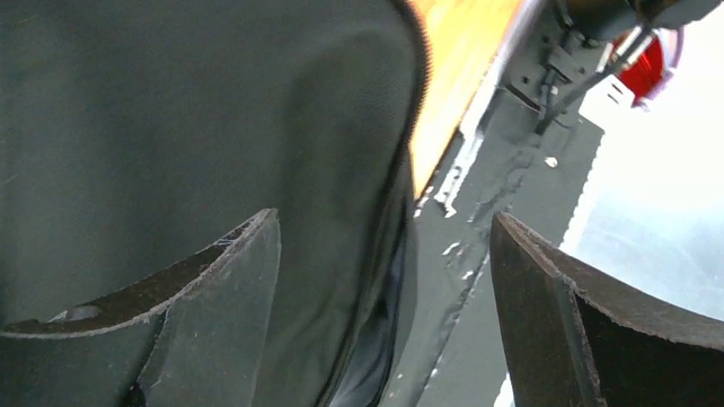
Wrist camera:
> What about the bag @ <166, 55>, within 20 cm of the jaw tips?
yes
